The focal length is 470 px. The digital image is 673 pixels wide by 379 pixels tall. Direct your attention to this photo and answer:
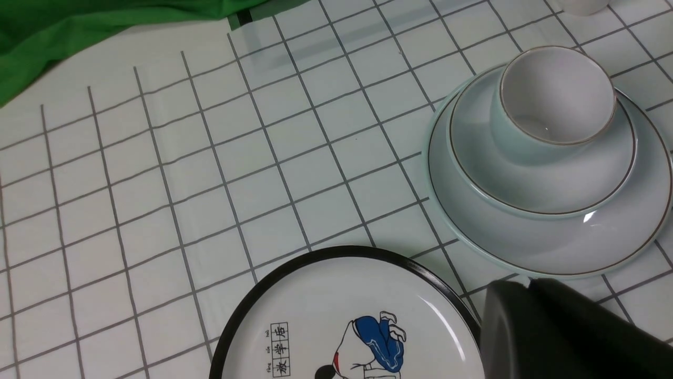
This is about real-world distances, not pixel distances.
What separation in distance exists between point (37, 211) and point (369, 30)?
13.27 inches

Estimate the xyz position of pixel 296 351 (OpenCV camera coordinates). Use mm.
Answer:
(-29, 111, 338)

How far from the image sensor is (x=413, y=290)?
34.1 centimetres

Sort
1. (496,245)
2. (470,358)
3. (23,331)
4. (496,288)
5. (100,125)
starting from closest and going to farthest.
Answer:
(496,288), (470,358), (496,245), (23,331), (100,125)

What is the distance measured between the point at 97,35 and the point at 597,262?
19.19 inches

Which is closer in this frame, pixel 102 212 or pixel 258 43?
pixel 102 212

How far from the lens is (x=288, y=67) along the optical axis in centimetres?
44.3

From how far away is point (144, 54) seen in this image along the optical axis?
46.5 cm

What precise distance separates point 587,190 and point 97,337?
0.383 m

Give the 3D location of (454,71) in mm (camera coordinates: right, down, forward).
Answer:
(104, -110, 425)

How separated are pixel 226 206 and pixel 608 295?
29.6cm

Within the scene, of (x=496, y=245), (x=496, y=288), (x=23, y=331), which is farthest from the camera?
(x=23, y=331)

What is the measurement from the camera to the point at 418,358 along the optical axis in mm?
329

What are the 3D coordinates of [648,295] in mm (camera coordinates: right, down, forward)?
(219, 71, 337)

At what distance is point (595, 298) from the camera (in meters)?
0.339

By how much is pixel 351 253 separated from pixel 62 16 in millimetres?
367

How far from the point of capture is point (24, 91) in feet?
1.513

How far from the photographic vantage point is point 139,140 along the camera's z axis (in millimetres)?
428

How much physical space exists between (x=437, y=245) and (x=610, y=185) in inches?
4.95

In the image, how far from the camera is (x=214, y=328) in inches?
14.02

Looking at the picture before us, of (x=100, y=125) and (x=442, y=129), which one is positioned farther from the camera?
(x=100, y=125)

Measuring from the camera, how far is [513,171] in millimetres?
371
